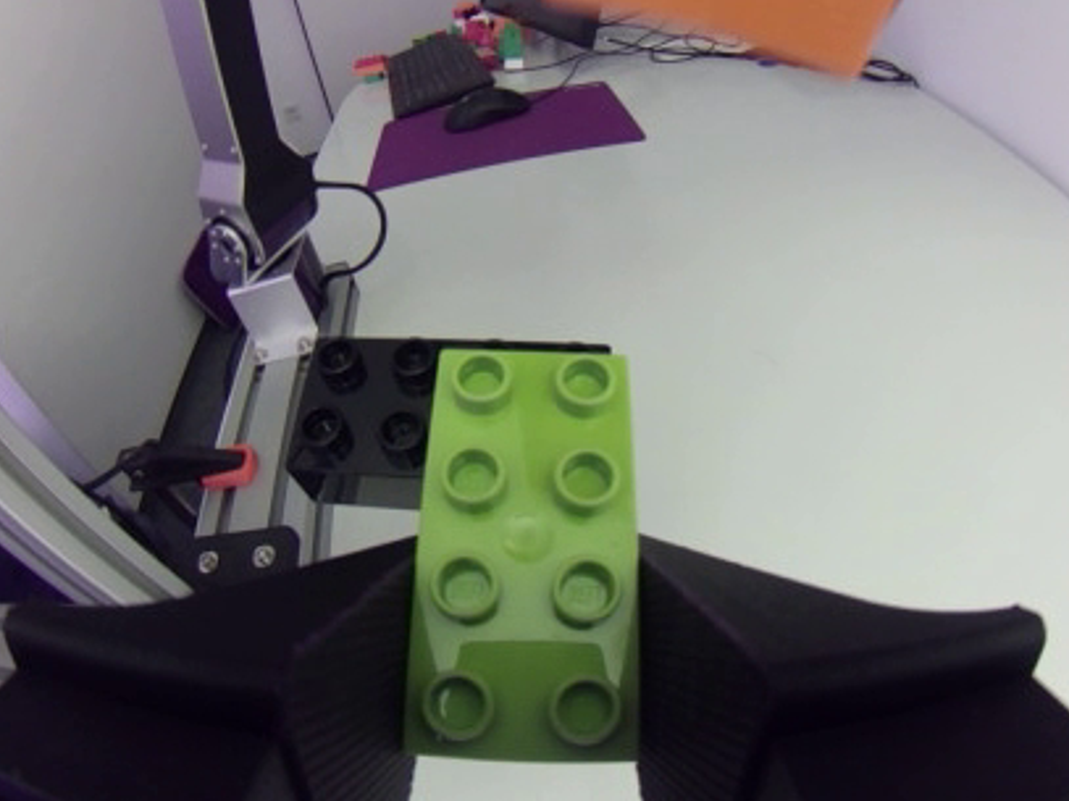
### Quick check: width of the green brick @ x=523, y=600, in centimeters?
roughly 3.3 centimeters

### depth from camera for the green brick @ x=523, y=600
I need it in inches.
About 3.3 inches from the camera.

